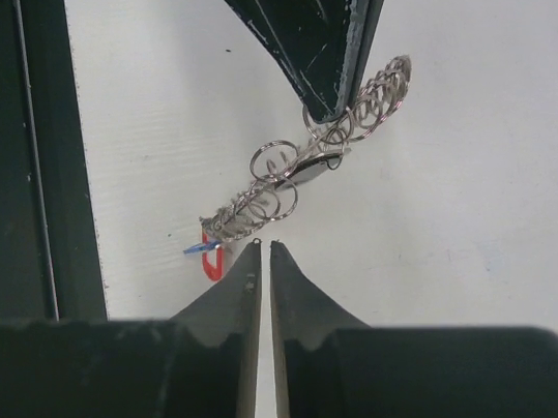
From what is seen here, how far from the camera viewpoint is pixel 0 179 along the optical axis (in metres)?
0.274

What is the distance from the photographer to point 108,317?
27.6 centimetres

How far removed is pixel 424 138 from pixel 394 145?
0.096 feet

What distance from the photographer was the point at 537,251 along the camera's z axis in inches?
13.65

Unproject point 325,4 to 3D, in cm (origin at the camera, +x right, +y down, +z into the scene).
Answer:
(1.4, -6.3, 12.4)

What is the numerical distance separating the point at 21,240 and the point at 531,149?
0.419 metres

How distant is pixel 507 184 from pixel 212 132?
255 mm

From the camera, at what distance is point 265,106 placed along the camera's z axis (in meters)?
0.322

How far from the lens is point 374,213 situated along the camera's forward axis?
0.324 m

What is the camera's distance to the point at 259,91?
12.72 inches

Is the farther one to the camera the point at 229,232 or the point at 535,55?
the point at 535,55

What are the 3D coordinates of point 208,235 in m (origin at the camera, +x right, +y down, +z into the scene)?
(-0.052, 0.019, 0.296)

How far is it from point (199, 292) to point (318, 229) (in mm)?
101

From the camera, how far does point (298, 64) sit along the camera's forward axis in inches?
5.60

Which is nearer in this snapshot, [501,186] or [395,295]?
[395,295]

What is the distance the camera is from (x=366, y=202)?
12.79 inches

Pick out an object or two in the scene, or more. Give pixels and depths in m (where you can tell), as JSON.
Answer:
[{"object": "red tag", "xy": [210, 259], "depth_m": 0.294}, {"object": "keyring", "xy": [284, 186]}]

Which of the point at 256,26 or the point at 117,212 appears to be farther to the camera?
the point at 117,212
